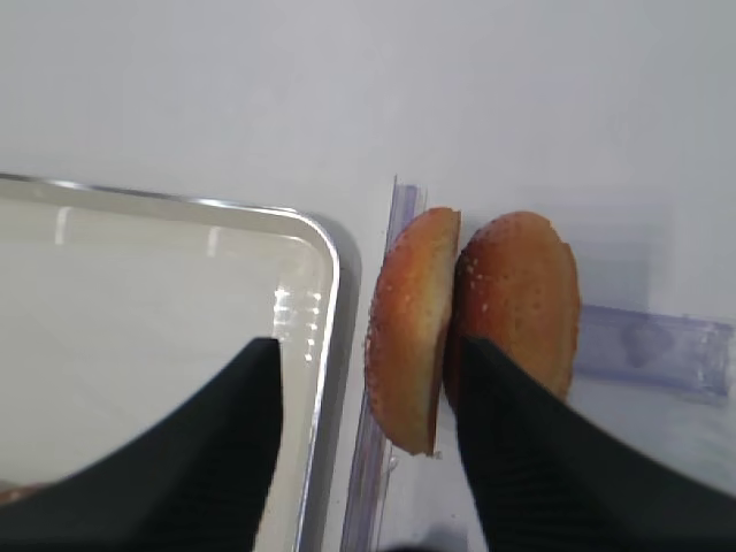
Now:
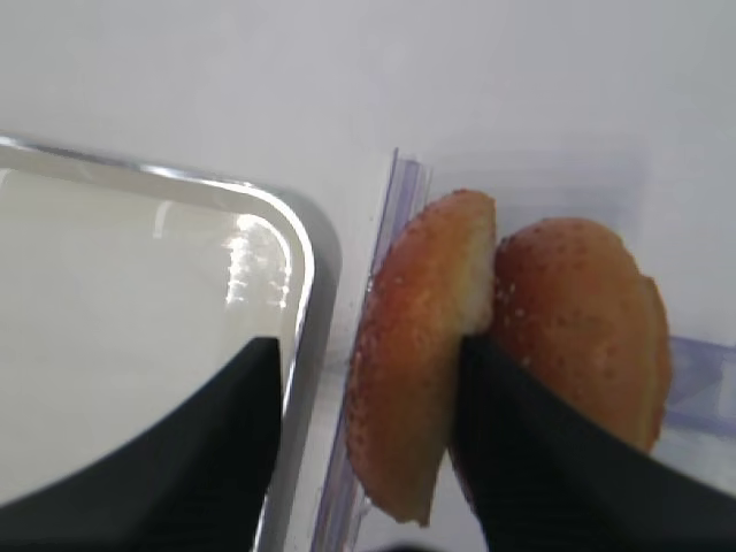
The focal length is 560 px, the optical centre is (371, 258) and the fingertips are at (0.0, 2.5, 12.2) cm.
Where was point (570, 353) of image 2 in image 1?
[510, 312]
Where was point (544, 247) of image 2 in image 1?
[495, 237]
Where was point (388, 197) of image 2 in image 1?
[391, 215]
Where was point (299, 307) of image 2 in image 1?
[330, 305]
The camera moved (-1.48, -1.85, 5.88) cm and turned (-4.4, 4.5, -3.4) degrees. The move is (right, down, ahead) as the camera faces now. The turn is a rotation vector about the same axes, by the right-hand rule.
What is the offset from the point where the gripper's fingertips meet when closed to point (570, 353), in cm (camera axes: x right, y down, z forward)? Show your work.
Same point in image 1: (510, 312)
Lens distortion: small
Corrected for the turn = (510, 312) rotated by (4.4, -4.5, 3.4) degrees = (461, 275)
Parallax in x = 461 - 570 = -109 px
Pixels from centre = 461 - 371 = 90 px
Depth = (focal length * move right - pixels from centre * move ahead) / parallax = (560 * (-1.48) - 90 * 5.88) / (-109) = (-828.8 - 529.2) / (-109) = -1358 / (-109) = 12.5 cm
Right of the camera = (x - centre x) * depth / focal length = (570 - 371) * 12.5 / 560 = 4.4 cm
Down from the camera = (y - centre y) * depth / focal length = (353 - 258) * 12.5 / 560 = 2.1 cm
Offset = (right, down, depth) - fingertips = (4.4, 2.1, 12.5) - (0.0, 2.5, 12.2) = (4.4, -0.4, 0.3) cm
Between the fingers? maybe
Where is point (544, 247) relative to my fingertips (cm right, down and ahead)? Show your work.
Same point in image 1: (495, 237)
Lens distortion: small
Corrected for the turn = (495, 237) rotated by (4.4, -4.5, 3.4) degrees = (452, 200)
Parallax in x = 452 - 544 = -92 px
Pixels from centre = 452 - 371 = 81 px
Depth = (focal length * move right - pixels from centre * move ahead) / parallax = (560 * (-1.48) - 81 * 5.88) / (-92) = (-828.8 - 476.28) / (-92) = -1305.08 / (-92) = 14.2 cm
Right of the camera = (x - centre x) * depth / focal length = (544 - 371) * 14.2 / 560 = 4.4 cm
Down from the camera = (y - centre y) * depth / focal length = (247 - 258) * 14.2 / 560 = -0.3 cm
Offset = (right, down, depth) - fingertips = (4.4, -0.3, 14.2) - (0.0, 2.5, 12.2) = (4.4, -2.8, 2.0) cm
Between the fingers? no
